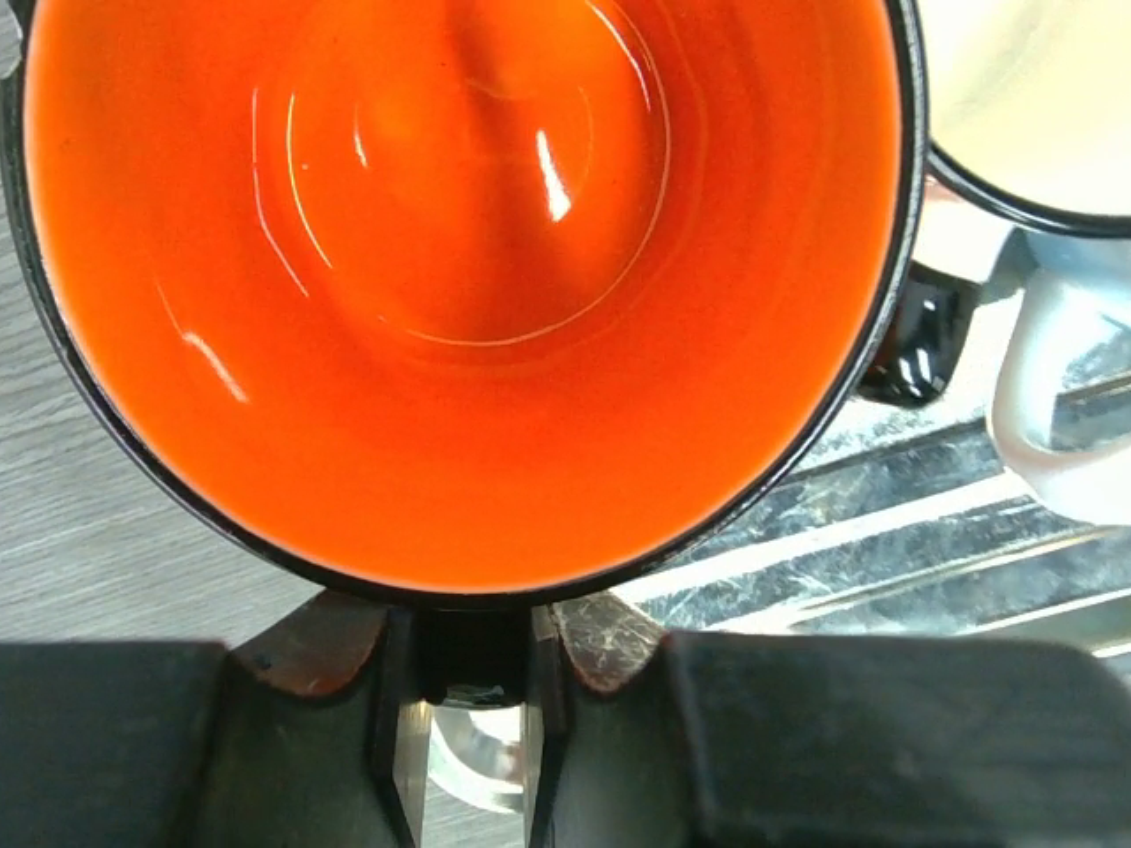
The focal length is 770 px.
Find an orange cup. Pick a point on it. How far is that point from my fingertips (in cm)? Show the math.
Where the fingertips would meet: at (472, 520), depth: about 14.9 cm
Orange cup: at (462, 251), depth: about 15.3 cm
Forward = object depth - fingertip depth = 15.3 - 14.9 = 0.4 cm
Right of the fingertips: about -0.2 cm
Down from the fingertips: about -5.3 cm
Straight-line distance = sqrt(forward^2 + right^2 + down^2) = sqrt(0.4^2 + (-0.2)^2 + (-5.3)^2) = 5.3 cm
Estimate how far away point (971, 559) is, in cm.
21.9
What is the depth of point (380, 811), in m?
0.075
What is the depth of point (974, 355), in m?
0.196
